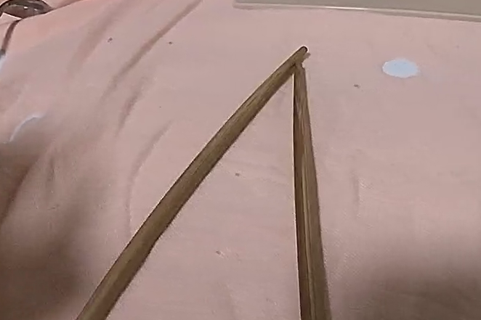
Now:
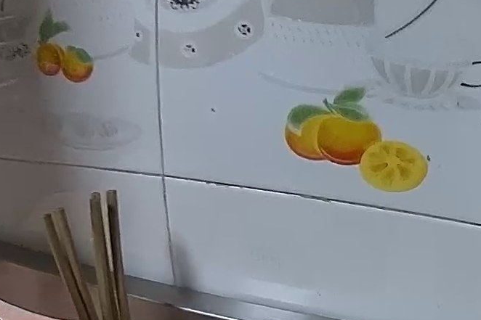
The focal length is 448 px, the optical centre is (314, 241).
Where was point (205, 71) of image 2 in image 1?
out of view
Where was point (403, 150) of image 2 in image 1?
out of view
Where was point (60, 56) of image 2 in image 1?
out of view
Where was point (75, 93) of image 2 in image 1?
out of view
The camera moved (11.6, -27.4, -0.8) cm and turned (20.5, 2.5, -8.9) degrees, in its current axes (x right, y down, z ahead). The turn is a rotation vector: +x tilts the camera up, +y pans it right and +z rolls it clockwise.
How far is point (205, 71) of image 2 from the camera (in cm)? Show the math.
Match in image 1: out of view, so can't triangulate
Estimated depth ≈ 28.8 cm
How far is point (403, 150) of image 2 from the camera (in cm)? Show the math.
Match in image 1: out of view, so can't triangulate
Estimated depth ≈ 29.1 cm
